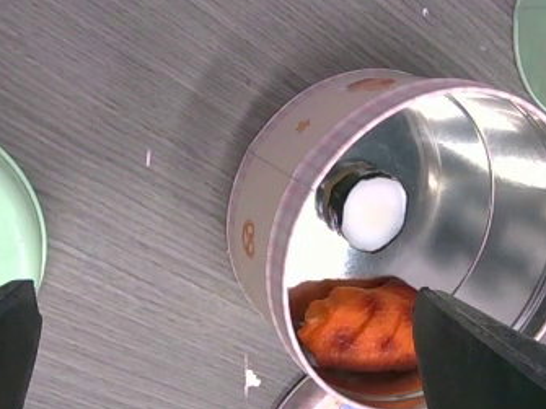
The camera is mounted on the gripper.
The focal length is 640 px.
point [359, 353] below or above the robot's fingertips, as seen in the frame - below
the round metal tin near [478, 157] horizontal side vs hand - right
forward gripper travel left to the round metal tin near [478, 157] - 120 mm
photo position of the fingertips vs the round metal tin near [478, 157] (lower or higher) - lower
